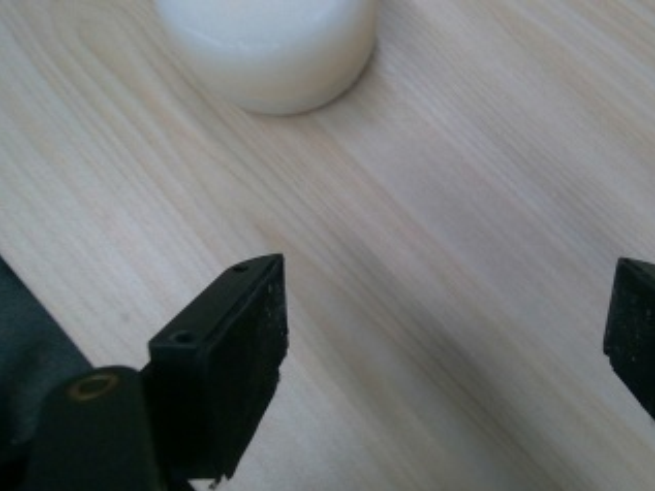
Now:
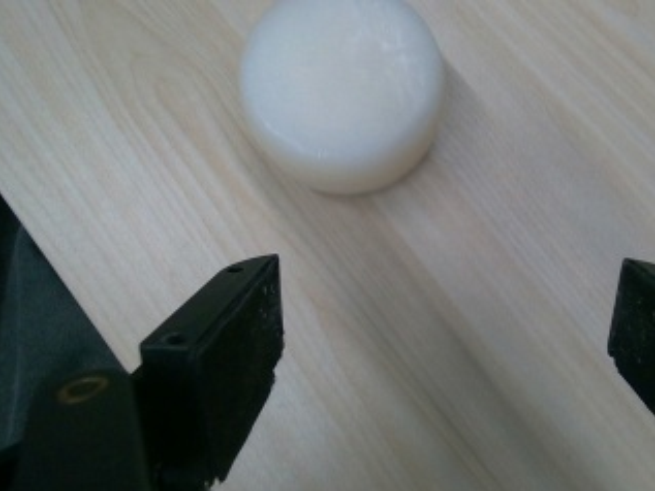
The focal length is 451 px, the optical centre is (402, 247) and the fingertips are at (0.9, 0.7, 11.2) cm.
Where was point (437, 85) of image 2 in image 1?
out of view
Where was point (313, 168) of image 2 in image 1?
[236, 68]
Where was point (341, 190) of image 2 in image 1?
[278, 108]
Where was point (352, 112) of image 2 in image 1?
out of view
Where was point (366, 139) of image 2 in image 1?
[287, 23]
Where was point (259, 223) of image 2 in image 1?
[197, 156]
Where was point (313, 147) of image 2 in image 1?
[228, 40]
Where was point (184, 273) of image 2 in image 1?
[118, 213]
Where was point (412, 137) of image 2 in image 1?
[340, 22]
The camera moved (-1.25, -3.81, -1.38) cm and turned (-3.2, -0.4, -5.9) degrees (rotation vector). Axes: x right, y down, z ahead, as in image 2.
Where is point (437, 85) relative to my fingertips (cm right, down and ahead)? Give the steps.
In image 1: out of view, so can't triangulate
Depth by eye ≈ 13.9 cm
Right of the camera = (x − centre x) × depth / focal length = (437 − 402) × 13.9 / 451 = 1.1 cm
Down from the camera = (y − centre y) × depth / focal length = (85 − 247) × 13.9 / 451 = -5.0 cm
From the fingertips = (right, down, depth) − fingertips = (1.1, -5.0, 13.9) − (0.9, 0.7, 11.2) = (0.2, -5.7, 2.7) cm
Between the fingers? no
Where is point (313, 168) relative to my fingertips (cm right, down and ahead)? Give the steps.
In image 1: (236, 68)
Lens distortion: small
With the camera's turn undone = (236, 68) rotated by (3.2, 0.4, 5.9) degrees = (256, 22)
Shift in y = 22 − 168 = -146 px
Pixels from centre = 22 − 247 = -225 px
Depth = (focal length × move down − pixels from centre × move ahead) / shift = (451 × (-3.81) − (-225) × (-1.38)) / (-146) = (-1718.31 − 310.5) / (-146) = -2028.81 / (-146) = 13.9 cm
Right of the camera = (x − centre x) × depth / focal length = (313 − 402) × 13.9 / 451 = -2.7 cm
Down from the camera = (y − centre y) × depth / focal length = (168 − 247) × 13.9 / 451 = -2.4 cm
From the fingertips = (right, down, depth) − fingertips = (-2.7, -2.4, 13.9) − (0.9, 0.7, 11.2) = (-3.6, -3.1, 2.7) cm
Between the fingers? no
